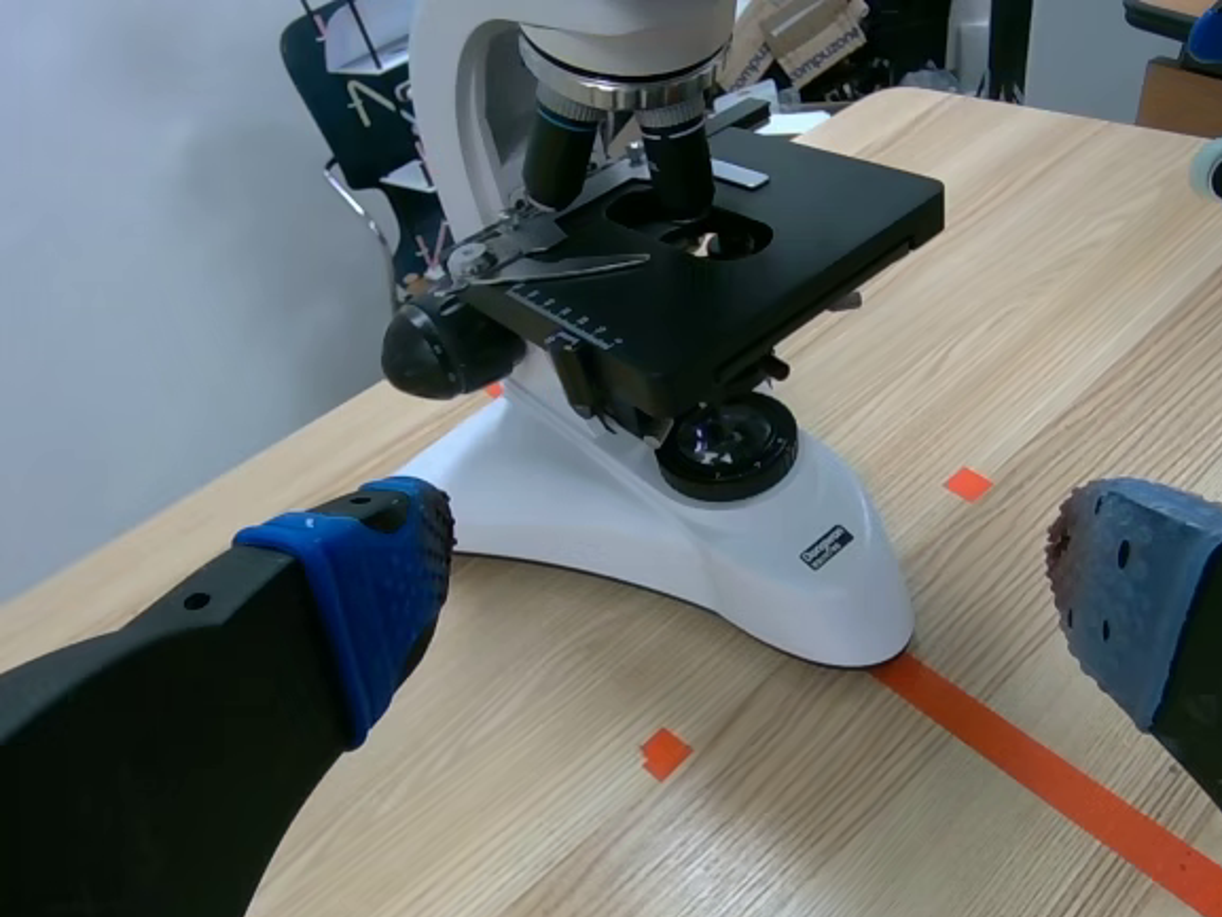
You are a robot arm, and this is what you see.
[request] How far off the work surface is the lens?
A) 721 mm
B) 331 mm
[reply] B) 331 mm
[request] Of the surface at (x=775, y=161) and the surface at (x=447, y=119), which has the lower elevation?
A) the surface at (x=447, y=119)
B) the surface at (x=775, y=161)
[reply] B) the surface at (x=775, y=161)
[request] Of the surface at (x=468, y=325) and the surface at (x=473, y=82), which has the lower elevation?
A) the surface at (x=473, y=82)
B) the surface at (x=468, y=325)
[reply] B) the surface at (x=468, y=325)
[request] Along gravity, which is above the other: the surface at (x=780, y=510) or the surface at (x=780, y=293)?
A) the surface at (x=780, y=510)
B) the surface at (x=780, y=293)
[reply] B) the surface at (x=780, y=293)
